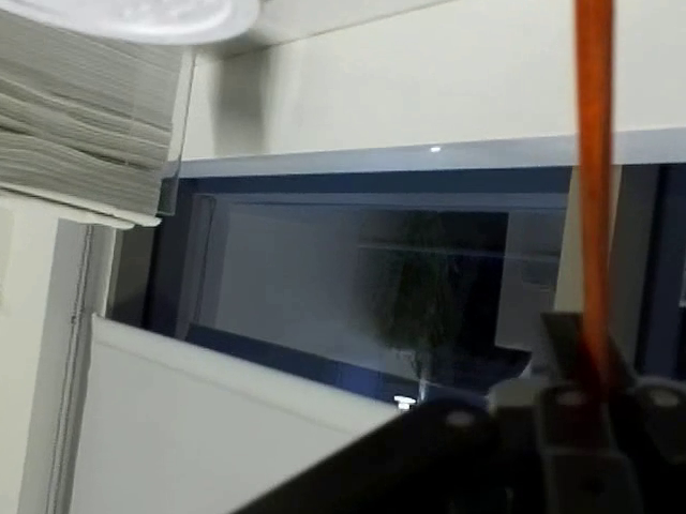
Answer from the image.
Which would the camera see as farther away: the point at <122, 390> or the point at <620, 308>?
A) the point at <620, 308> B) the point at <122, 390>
B
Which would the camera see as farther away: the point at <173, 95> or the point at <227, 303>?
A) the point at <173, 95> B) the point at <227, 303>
B
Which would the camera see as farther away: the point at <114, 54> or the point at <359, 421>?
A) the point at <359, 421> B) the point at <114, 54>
A
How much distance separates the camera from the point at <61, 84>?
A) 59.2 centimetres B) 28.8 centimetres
A
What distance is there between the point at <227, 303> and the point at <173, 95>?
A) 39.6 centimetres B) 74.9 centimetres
B
